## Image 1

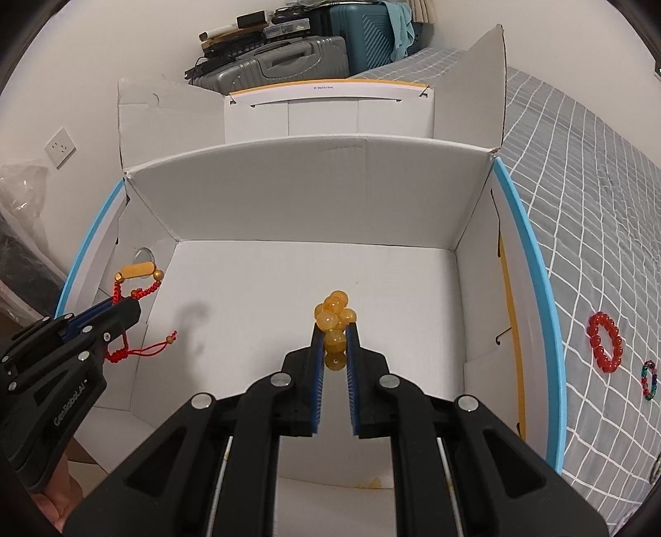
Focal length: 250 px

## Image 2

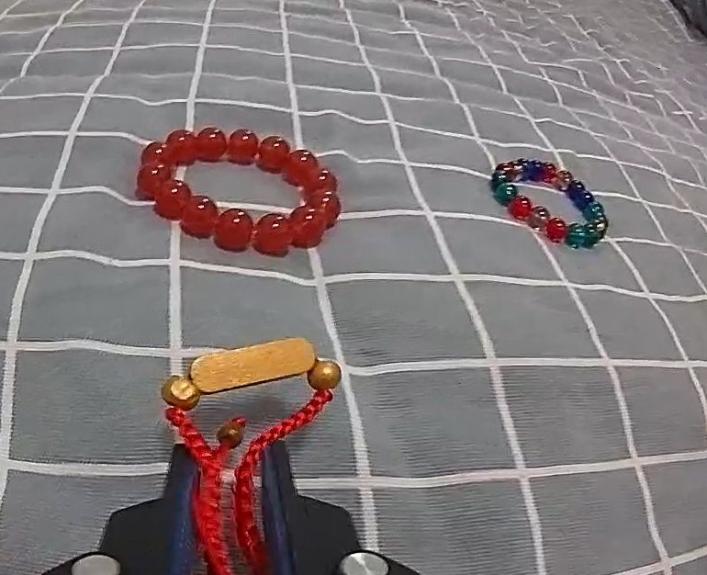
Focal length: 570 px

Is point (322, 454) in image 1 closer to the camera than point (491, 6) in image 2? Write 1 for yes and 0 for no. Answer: 1
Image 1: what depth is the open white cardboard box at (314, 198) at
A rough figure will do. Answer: 0.20 meters
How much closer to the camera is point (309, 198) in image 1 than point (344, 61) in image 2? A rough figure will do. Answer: 0.12 meters
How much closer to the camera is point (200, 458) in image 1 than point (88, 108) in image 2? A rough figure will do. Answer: 0.19 meters
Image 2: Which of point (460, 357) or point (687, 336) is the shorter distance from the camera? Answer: point (460, 357)
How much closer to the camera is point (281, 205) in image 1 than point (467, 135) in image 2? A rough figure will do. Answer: 0.07 meters
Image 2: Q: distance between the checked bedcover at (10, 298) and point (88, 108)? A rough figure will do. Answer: 0.12 meters
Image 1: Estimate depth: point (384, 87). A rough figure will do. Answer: 0.31 meters
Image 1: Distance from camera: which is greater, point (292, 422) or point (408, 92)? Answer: point (408, 92)
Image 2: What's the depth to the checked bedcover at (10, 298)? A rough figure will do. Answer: 0.15 meters
